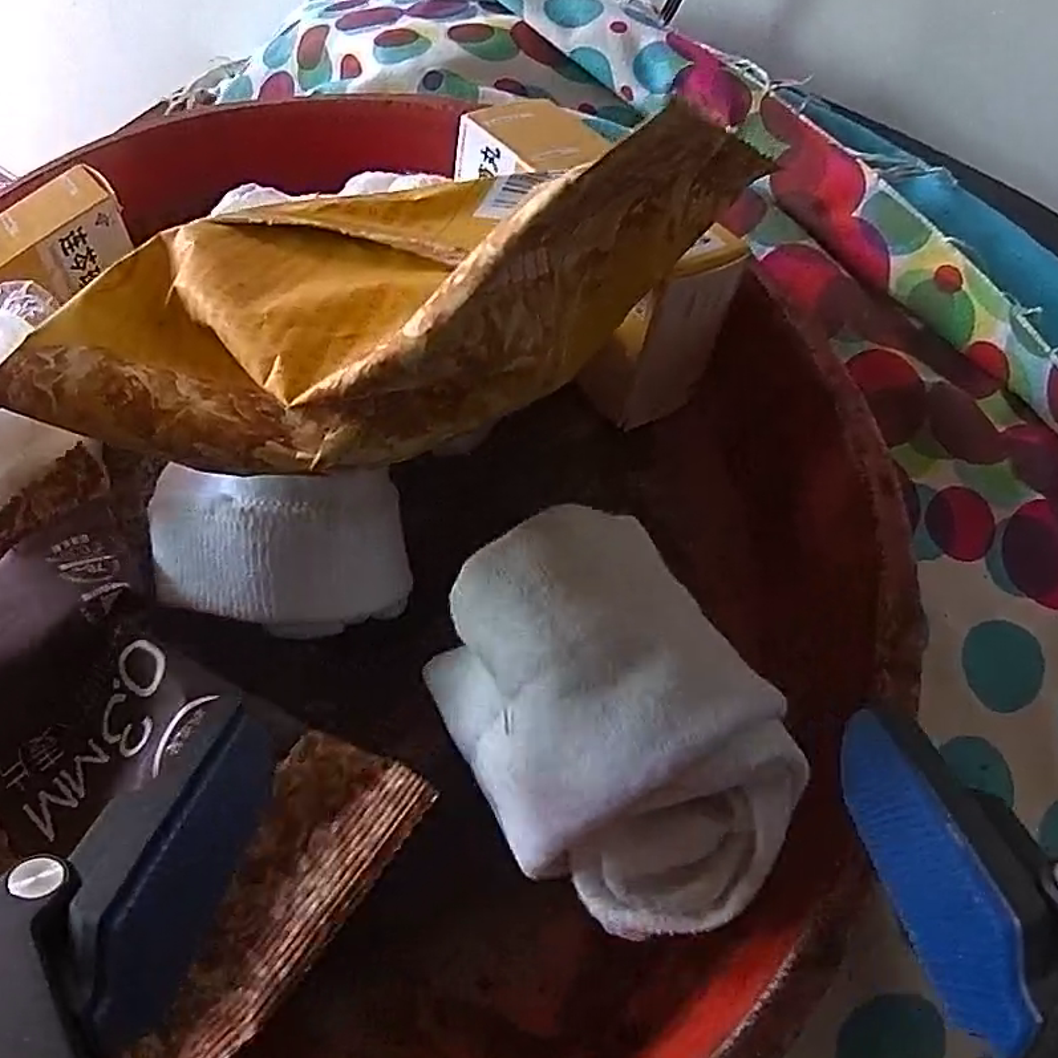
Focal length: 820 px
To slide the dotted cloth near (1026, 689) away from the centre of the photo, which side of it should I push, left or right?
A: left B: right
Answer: A
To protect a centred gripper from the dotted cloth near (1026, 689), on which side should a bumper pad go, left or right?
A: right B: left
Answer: A
